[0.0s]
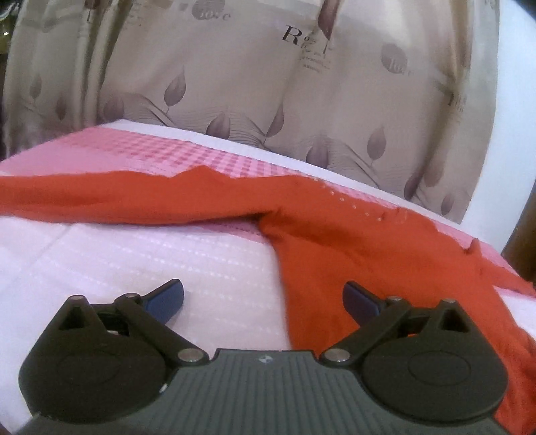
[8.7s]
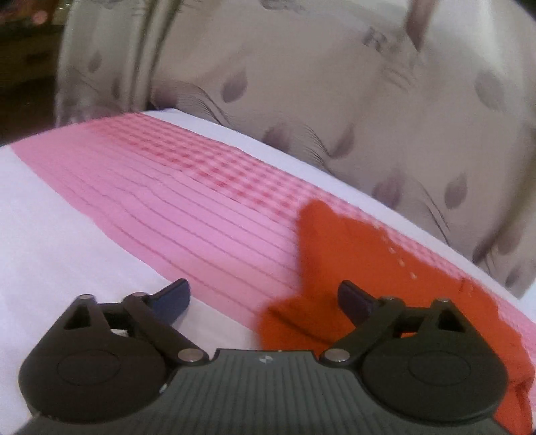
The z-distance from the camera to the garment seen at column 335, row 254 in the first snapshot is 9 inches.
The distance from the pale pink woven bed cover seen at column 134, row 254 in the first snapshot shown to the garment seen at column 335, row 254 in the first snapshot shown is 7 inches.
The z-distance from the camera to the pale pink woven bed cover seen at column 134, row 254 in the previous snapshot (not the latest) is 7 inches.
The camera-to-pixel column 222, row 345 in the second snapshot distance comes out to 6 inches.
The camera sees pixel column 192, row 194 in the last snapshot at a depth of 11 inches.
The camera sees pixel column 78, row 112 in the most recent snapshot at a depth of 23 inches.
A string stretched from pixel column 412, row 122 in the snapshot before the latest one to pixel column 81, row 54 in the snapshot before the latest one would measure 34 inches.
